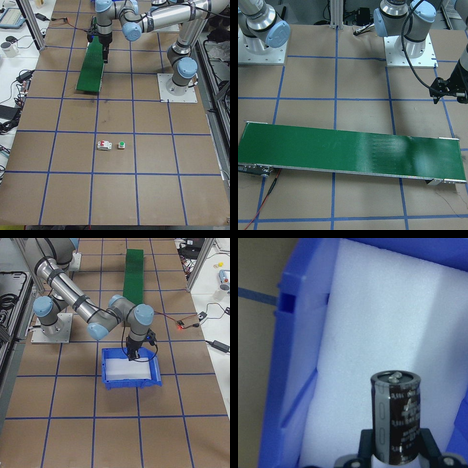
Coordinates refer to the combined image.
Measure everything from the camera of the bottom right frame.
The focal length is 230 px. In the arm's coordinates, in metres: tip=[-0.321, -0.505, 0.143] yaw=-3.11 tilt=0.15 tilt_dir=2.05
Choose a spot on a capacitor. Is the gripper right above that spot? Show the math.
Capacitor: at (398, 417)
Going straight down, the gripper lands at: (395, 442)
Error right in the picture ≈ -0.002 m
Error up in the picture ≈ 0.031 m
Picture right, in the arm's axes = (cos(yaw), sin(yaw)) = (cos(-3.11), sin(-3.11)) = (-1.000, -0.032)
Picture up, in the arm's axes = (-sin(yaw), cos(yaw)) = (0.032, -1.000)
Move = error right × picture right + error up × picture up = -0.002 × (-1.000, -0.032) + 0.031 × (0.032, -1.000) = (0.003, -0.031) m
Goal = tip + move = (-0.321, -0.505) + (0.003, -0.031) = (-0.318, -0.536) m
Length of the move = √(0.003² + (-0.031)²) = 0.031 m
Lined up (within 0.02 m)? 0.031 ≥ 0.02, so no
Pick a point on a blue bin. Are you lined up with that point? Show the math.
Blue bin: at (296, 388)
Going straight down, the gripper lands at: (395, 442)
Error right in the picture ≈ -0.077 m
Error up in the picture ≈ 0.026 m
Picture right, in the arm's axes = (cos(yaw), sin(yaw)) = (cos(-3.11), sin(-3.11)) = (-1.000, -0.032)
Picture up, in the arm's axes = (-sin(yaw), cos(yaw)) = (0.032, -1.000)
Move = error right × picture right + error up × picture up = -0.077 × (-1.000, -0.032) + 0.026 × (0.032, -1.000) = (0.078, -0.024) m
Goal = tip + move = (-0.321, -0.505) + (0.078, -0.024) = (-0.243, -0.529) m
Length of the move = √(0.078² + (-0.024)²) = 0.082 m
Lined up (within 0.02 m)? 0.082 ≥ 0.02, so no
